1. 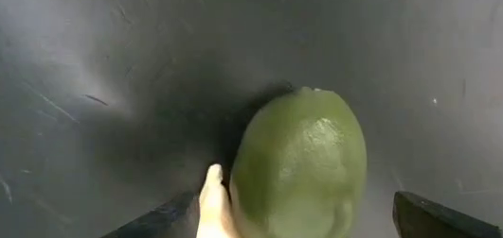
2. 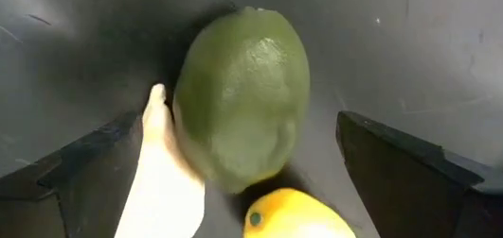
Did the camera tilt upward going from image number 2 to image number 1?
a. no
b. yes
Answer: b.
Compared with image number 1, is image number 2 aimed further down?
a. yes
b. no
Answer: a.
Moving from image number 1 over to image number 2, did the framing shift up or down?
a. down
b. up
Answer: a.
